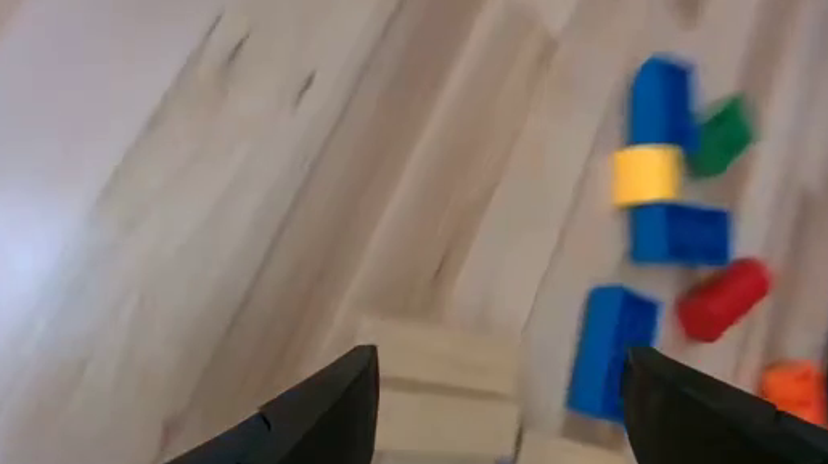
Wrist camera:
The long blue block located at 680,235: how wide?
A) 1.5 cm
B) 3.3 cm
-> B)
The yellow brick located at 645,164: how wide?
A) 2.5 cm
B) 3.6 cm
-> B)
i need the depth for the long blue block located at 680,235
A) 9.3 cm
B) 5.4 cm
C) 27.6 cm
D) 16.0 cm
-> C)
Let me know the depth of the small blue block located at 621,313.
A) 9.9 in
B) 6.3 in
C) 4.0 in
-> A)
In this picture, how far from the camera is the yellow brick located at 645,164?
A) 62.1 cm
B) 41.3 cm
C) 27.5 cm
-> C)
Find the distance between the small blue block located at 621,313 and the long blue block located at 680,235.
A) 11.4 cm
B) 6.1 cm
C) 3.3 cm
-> B)
